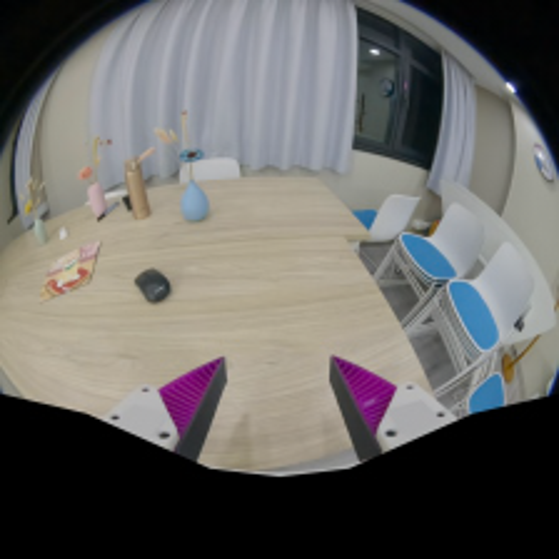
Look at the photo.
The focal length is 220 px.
Q1. How much farther into the scene does the blue bottle at pixel (195, 198) lie than the small dark mouse at pixel (153, 285)? (in cm) Answer in JSON.
A1. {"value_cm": 16.9}

Q2. How much farther into the scene does the light wooden table at pixel (250, 300) lie than the point at (318, 383)? (in cm) Answer in JSON.
A2. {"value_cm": 10.8}

Q3. How much farther into the scene does the brown bottle at pixel (138, 188) lie than the point at (223, 285)? (in cm) Answer in JSON.
A3. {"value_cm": 10.1}

Q4. How much farther into the scene does the point at (323, 140) lie than the point at (280, 203)? (in cm) Answer in JSON.
A4. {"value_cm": 41.2}

Q5. Quick sanity check: the point at (330, 245) more than 30 cm out from the camera? Answer in JSON.
A5. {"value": true}

Q6. The point at (170, 245) — depth? (in cm) Answer in JSON.
A6. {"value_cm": 51.6}

Q7. Tell me the distance from the camera to the point at (131, 168). (in cm) Answer in JSON.
A7. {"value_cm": 48.0}

